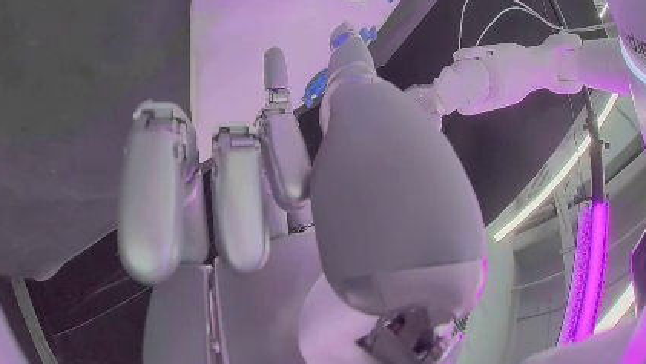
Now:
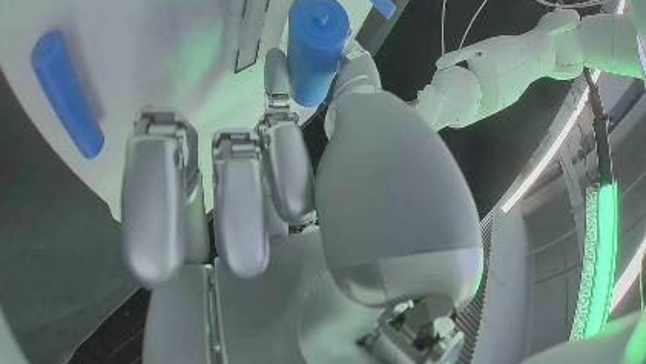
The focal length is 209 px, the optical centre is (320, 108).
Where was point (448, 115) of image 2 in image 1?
[460, 98]
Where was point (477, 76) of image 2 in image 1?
[488, 68]
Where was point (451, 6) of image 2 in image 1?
[470, 16]
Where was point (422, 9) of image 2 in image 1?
[443, 15]
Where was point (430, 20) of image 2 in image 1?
[449, 26]
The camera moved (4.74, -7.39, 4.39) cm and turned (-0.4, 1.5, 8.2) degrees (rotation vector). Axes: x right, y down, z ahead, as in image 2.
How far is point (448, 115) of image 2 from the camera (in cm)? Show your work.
Same point in image 1: (460, 98)
Lens distortion: too large to triangulate
Depth by eye ≈ 30.8 cm
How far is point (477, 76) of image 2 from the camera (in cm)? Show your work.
Same point in image 1: (488, 68)
Lens distortion: too large to triangulate
Depth by eye ≈ 29.4 cm
